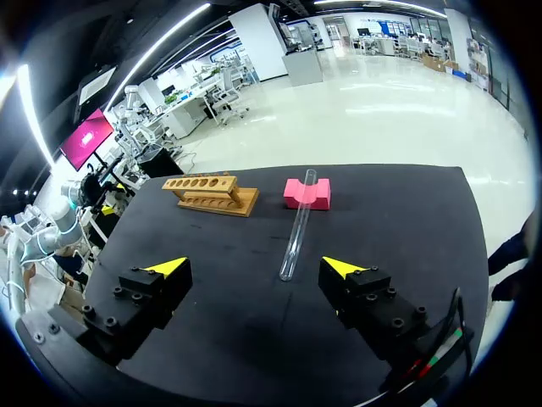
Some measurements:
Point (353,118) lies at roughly 1.84 m from the camera.
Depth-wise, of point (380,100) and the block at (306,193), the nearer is the block at (306,193).
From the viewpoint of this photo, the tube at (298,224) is 0.30 m away.
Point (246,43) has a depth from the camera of 3.51 m.
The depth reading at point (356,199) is 0.29 m.
